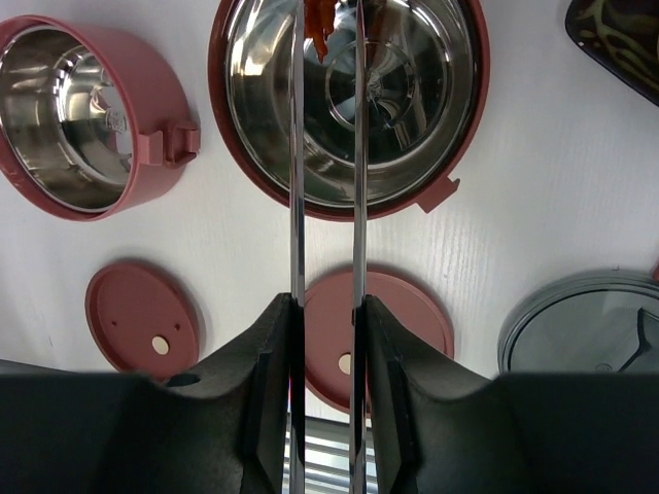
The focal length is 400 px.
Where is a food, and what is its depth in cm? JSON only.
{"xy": [316, 28], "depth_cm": 21.6}
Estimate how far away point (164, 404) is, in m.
0.033
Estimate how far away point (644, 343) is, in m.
0.258
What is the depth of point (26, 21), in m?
0.272
